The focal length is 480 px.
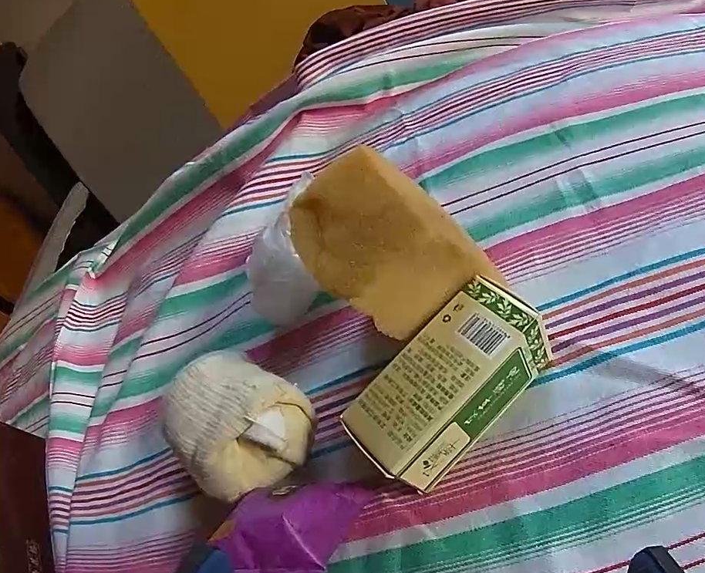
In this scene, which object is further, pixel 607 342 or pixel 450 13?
pixel 450 13

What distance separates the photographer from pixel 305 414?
17.6 centimetres

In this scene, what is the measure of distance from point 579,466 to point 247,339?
0.177m

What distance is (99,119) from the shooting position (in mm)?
871

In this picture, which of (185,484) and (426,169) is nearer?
(185,484)

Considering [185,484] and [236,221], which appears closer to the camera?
[185,484]

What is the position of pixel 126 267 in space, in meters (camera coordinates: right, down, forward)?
(-0.207, -0.028, 0.402)

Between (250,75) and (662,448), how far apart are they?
0.868 metres

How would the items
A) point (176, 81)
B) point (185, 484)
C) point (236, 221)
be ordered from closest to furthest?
1. point (185, 484)
2. point (236, 221)
3. point (176, 81)

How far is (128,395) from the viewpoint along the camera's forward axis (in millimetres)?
274

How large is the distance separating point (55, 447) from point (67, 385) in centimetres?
5.4

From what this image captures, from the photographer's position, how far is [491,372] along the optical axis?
13.9cm

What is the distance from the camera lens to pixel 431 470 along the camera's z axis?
14.7cm

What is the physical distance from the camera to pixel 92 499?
24.5cm

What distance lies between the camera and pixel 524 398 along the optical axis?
0.156 meters

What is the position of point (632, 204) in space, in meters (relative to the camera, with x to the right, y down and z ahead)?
(0.118, -0.042, 0.180)

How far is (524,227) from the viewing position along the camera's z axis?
201 mm

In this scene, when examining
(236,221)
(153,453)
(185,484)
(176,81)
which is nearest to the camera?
(185,484)

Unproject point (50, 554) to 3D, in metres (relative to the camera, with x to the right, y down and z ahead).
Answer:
(-0.231, 0.170, 0.253)

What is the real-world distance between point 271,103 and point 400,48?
0.122 metres

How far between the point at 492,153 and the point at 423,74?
11.8 cm

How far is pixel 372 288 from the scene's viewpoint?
5.30 inches

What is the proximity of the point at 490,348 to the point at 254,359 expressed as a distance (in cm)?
13.5
